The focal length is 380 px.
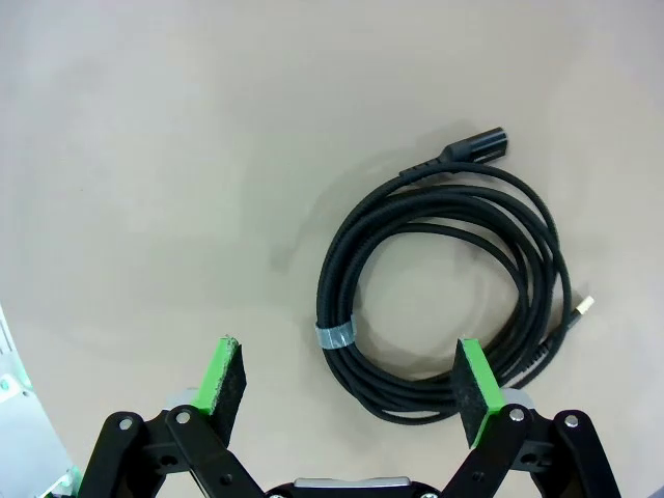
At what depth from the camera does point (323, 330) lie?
0.566 feet

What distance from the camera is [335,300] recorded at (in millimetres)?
176

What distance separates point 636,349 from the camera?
0.188m

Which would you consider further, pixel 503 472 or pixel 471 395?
pixel 471 395

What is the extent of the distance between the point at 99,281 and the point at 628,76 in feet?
1.170

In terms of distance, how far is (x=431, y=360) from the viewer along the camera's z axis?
7.58 inches

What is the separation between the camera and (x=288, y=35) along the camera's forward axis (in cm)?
17.2

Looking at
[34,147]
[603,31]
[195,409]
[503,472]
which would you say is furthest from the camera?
[34,147]

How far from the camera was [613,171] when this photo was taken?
0.569ft

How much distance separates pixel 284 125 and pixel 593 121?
0.581 ft

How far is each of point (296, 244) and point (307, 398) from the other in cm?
8.6

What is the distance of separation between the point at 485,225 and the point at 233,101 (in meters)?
0.143

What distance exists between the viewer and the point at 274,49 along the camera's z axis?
0.568ft

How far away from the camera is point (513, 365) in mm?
176

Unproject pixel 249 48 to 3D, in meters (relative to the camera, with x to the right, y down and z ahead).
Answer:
(-0.045, -0.112, 0.173)

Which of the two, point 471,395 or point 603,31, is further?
point 603,31

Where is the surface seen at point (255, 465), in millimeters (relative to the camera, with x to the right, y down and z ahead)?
(-49, 130, 208)
